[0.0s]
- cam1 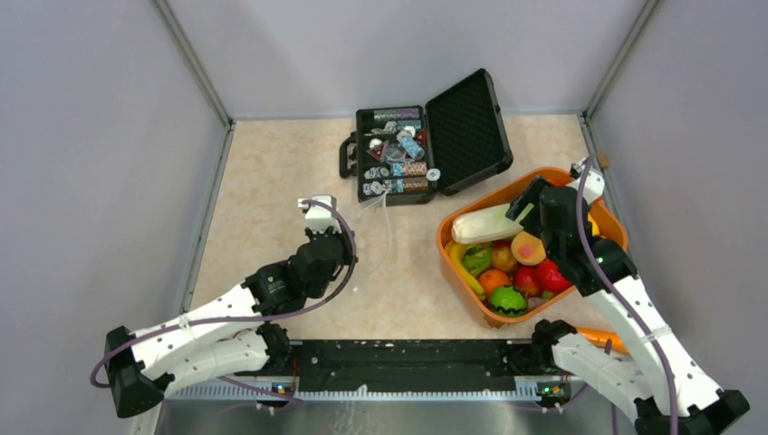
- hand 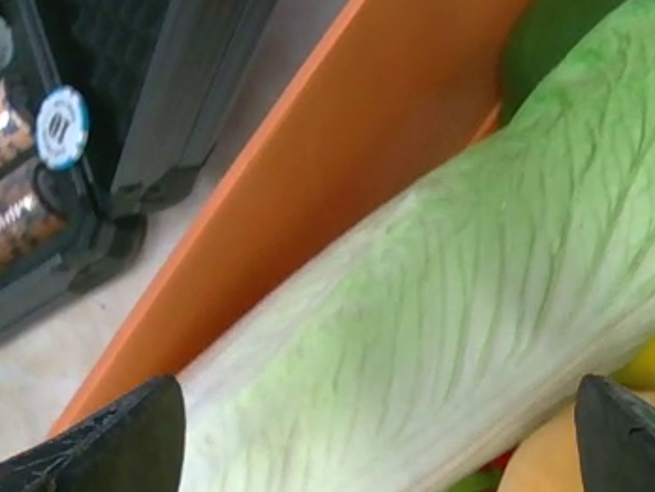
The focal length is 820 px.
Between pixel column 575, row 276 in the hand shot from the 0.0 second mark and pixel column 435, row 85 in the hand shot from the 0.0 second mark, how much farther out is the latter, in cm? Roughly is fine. 7
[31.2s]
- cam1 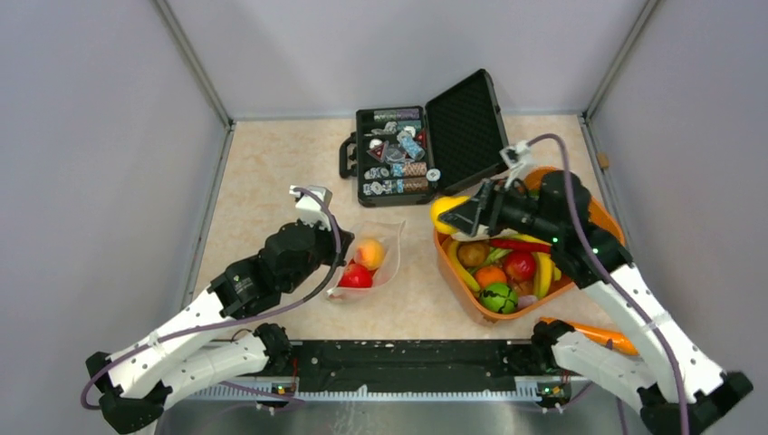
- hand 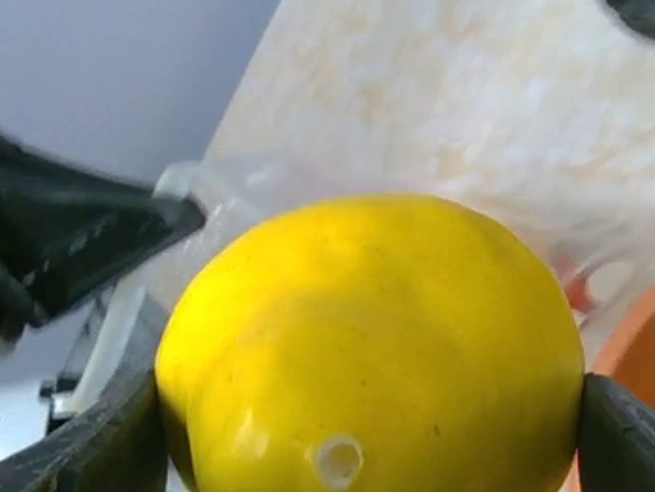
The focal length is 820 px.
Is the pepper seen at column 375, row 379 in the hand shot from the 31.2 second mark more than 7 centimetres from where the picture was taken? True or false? true
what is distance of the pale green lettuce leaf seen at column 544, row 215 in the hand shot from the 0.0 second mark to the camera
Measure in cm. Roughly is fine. 20
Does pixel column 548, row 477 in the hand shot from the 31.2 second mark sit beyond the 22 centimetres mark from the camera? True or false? false
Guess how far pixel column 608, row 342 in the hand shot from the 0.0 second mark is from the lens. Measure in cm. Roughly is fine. 20
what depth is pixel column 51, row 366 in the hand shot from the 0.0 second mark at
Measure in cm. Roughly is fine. 47
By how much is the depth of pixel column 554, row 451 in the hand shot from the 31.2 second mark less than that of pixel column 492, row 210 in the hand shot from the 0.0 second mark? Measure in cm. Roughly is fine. 8
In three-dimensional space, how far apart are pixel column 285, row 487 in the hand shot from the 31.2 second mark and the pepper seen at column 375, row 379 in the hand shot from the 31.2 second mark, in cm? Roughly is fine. 2
